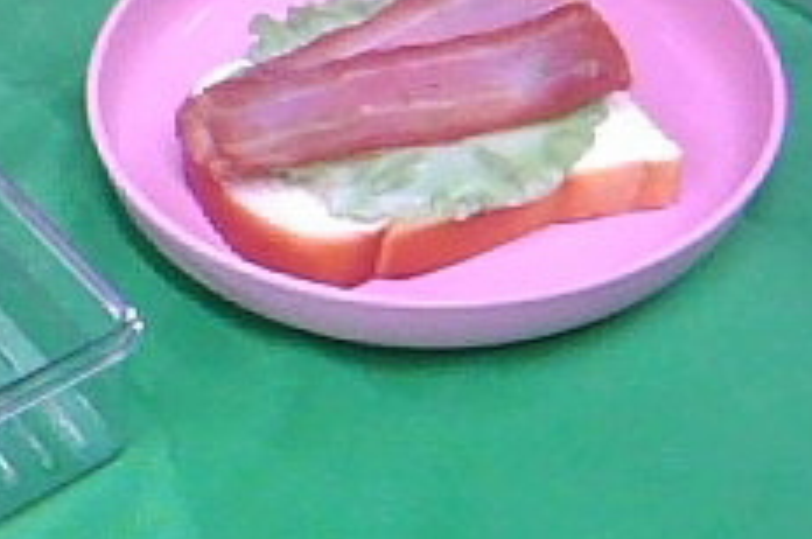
Q: How long is it, the bacon seen at 271,117?
A: close to 0.135 meters
Q: what is distance of the bacon seen at 271,117 to the camera
A: Maybe 0.516 meters.
Q: Tell me the distance from the viewpoint to the sandwich seen at 397,131.
A: About 0.511 meters from the camera.
